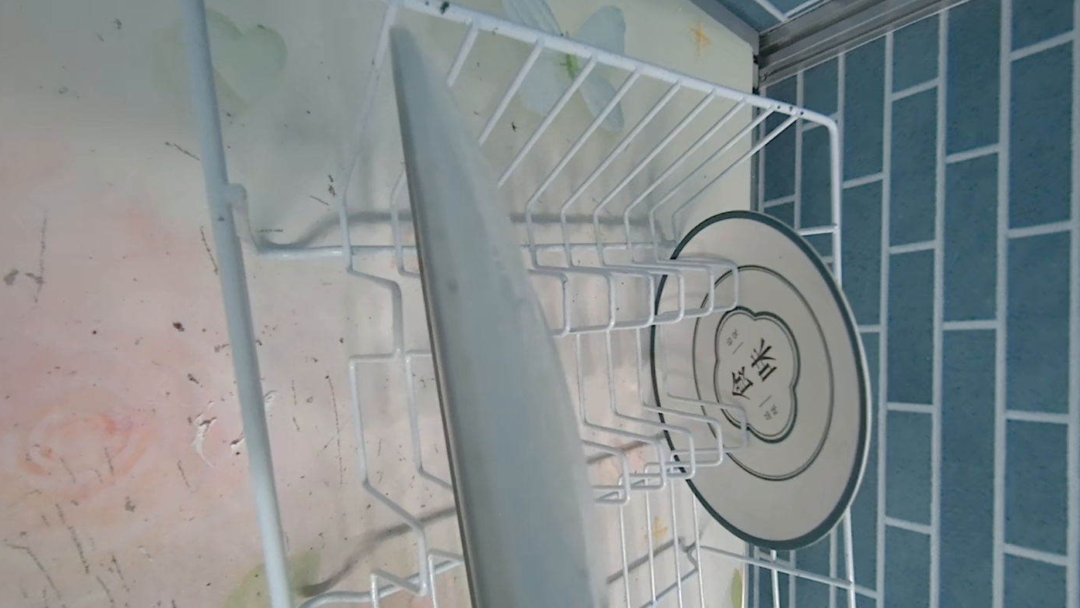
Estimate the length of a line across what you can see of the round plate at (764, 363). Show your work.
Real size ≈ 17.5 cm
Edges: (701, 223), (824, 535)
Size in the image = √((824 − 701)² + (535 − 223)²) = 335 px
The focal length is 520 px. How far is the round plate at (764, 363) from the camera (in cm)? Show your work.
Depth = focal length × real size ÷ size in the image = 520 × 17.5 ÷ 335 = 27.2 cm
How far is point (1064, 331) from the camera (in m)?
0.372
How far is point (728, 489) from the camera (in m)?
0.325
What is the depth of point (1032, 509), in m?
0.382
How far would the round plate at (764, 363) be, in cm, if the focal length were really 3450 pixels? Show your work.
Depth = focal length × real size ÷ size in the image = 3450 × 17.5 ÷ 335 = 180.2 cm
